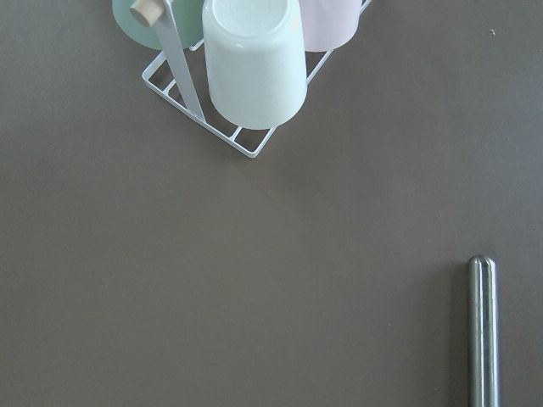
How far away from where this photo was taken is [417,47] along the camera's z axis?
406 mm

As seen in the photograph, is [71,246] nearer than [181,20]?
No

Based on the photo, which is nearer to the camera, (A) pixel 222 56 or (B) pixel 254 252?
(A) pixel 222 56

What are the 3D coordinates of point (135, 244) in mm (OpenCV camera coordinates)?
(-125, 36, 362)

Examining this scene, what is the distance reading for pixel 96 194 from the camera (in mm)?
368

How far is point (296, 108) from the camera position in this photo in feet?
0.954

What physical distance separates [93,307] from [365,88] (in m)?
0.330

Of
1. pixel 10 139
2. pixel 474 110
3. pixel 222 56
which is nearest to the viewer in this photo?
pixel 222 56

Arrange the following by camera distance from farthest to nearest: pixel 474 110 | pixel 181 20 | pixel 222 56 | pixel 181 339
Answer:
pixel 474 110 > pixel 181 339 > pixel 181 20 > pixel 222 56

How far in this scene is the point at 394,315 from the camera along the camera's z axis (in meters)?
0.360

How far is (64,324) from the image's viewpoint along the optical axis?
347 mm

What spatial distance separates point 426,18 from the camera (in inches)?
16.24

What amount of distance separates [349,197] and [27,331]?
0.313m

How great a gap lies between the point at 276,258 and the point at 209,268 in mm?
62

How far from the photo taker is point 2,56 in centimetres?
38.7

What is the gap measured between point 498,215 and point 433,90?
0.458 feet

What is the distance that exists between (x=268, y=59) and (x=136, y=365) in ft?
0.910

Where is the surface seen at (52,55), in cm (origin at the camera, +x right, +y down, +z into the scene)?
(-21.7, -14.9, 38.9)

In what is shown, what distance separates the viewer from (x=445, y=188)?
1.255ft

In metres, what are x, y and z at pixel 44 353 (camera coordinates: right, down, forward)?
(-0.198, 0.129, 0.343)

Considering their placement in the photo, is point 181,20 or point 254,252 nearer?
point 181,20

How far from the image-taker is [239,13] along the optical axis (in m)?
0.227

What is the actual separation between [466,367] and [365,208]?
169 mm
